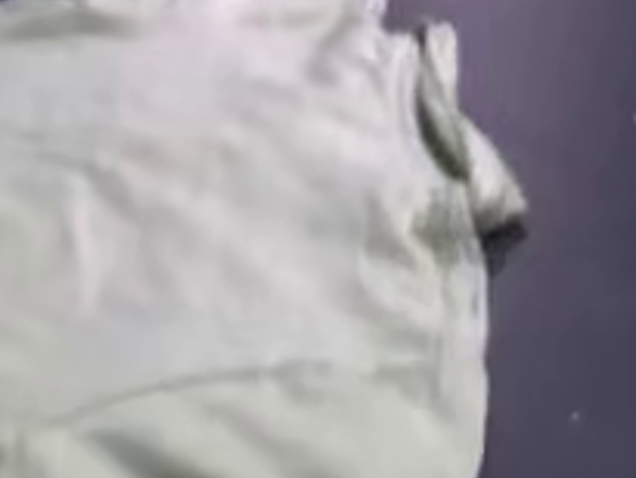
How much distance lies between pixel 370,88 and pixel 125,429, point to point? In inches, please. 10.7 inches
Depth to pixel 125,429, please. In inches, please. 12.0 inches
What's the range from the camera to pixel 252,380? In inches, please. 12.9 inches
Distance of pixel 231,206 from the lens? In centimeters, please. 44.3 centimeters
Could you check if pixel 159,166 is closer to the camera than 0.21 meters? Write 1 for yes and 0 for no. 0
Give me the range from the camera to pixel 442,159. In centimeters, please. 46.7 centimeters
